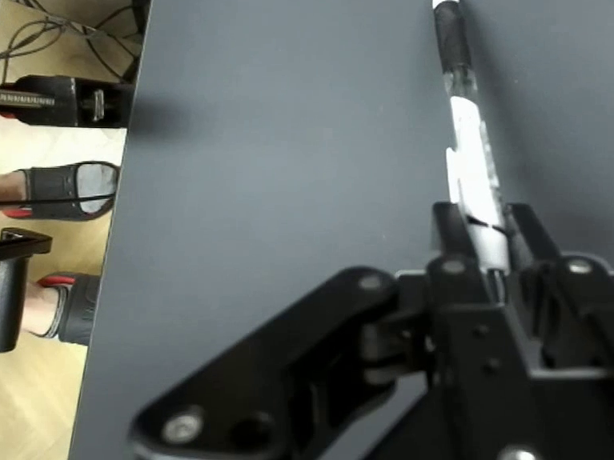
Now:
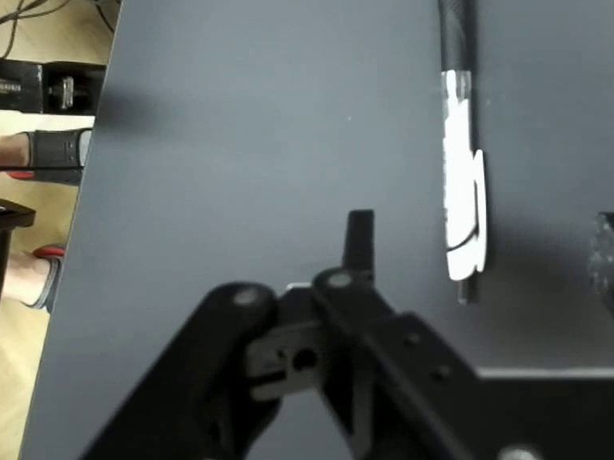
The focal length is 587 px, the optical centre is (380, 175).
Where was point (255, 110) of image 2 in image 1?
[287, 105]
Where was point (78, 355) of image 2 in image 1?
[122, 362]
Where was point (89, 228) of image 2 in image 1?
[126, 235]
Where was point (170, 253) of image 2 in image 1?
[209, 252]
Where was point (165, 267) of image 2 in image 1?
[205, 267]
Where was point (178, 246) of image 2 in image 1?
[217, 245]
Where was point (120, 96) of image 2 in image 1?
[151, 103]
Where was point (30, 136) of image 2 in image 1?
[26, 173]
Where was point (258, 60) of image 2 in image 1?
[286, 58]
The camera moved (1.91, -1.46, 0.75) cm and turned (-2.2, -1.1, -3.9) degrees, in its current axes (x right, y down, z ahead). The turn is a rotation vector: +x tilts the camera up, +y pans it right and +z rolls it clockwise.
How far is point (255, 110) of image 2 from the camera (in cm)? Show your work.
Match in image 1: (287, 105)
Lens distortion: small
With the camera's turn undone = (287, 105) rotated by (2.2, 1.1, 3.9) degrees = (304, 76)
Disparity in x = 304 - 255 = 49 px
Pixels from centre = 304 - 380 = -76 px
Depth = (focal length * move right - pixels from centre * move ahead) / disparity = (587 * 1.91 - (-76) * 0.75) / 49 = (1121.17 - (-57)) / 49 = 1178.17 / 49 = 24.0 cm
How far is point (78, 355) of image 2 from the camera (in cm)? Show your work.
Match in image 1: (122, 362)
Lens distortion: small
With the camera's turn undone = (122, 362) rotated by (2.2, 1.1, 3.9) degrees = (127, 319)
Disparity in x = 127 - 78 = 49 px
Pixels from centre = 127 - 380 = -253 px
Depth = (focal length * move right - pixels from centre * move ahead) / disparity = (587 * 1.91 - (-253) * 0.75) / 49 = (1121.17 - (-189.75)) / 49 = 1310.92 / 49 = 26.8 cm
